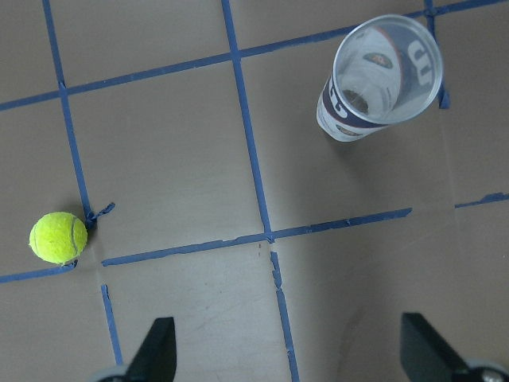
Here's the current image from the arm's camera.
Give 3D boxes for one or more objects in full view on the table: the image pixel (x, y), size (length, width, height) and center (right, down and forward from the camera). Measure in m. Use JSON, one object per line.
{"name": "yellow tennis ball", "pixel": [58, 237], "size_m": [0.058, 0.057, 0.059], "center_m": [-0.241, 0.057, 0.475]}

